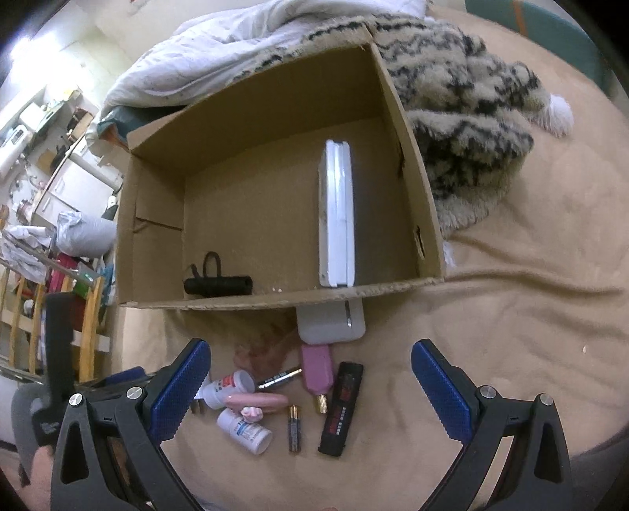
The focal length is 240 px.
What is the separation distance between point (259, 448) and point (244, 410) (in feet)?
0.130

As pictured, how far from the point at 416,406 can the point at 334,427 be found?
0.217 feet

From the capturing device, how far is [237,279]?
240 millimetres

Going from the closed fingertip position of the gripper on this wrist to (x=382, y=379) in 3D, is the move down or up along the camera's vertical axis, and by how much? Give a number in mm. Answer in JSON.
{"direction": "down", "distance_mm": 47}

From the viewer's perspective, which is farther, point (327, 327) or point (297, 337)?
point (297, 337)

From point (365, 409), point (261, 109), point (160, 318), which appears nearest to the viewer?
point (365, 409)

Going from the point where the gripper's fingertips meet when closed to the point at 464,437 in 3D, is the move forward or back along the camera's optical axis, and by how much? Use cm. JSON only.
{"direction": "back", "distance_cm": 7.7}

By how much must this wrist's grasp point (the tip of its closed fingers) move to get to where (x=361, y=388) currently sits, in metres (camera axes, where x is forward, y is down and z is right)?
(0.045, 0.056, 0.038)

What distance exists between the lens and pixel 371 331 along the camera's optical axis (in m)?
0.189

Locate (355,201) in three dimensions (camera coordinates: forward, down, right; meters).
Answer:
(0.216, -0.066, 0.039)

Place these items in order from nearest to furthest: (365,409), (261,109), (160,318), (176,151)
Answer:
(365,409), (261,109), (176,151), (160,318)

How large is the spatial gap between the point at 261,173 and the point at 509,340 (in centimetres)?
29.9

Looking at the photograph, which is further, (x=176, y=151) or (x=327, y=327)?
(x=176, y=151)

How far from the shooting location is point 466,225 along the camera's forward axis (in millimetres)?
185

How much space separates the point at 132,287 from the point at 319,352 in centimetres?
20.8

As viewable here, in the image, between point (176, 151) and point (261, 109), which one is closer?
point (261, 109)

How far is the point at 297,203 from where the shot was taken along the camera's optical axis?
0.239 metres

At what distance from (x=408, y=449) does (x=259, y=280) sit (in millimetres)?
211

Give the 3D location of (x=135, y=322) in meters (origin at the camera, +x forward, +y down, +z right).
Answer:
(0.301, 0.078, -0.281)

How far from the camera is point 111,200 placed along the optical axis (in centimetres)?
182.3

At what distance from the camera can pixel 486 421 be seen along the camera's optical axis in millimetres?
48

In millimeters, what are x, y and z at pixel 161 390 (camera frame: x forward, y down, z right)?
(65, 41, -53)

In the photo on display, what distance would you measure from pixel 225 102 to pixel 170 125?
67 millimetres

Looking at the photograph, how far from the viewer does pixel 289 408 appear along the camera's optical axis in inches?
7.23

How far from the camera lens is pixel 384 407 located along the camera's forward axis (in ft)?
0.535

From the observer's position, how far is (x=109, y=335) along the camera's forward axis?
1.102m

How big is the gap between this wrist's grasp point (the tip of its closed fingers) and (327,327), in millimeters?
60
